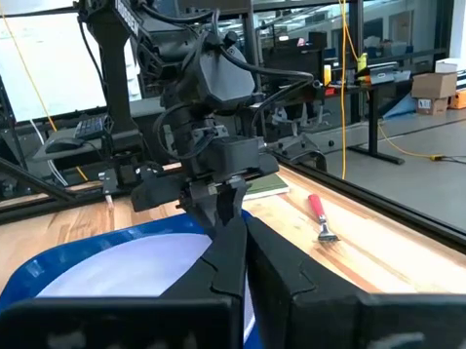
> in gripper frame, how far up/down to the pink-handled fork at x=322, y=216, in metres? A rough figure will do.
0.18 metres down
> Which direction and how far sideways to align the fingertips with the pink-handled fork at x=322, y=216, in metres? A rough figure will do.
0.15 metres right
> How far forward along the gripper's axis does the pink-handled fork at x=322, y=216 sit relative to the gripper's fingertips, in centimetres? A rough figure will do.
approx. 35 centimetres
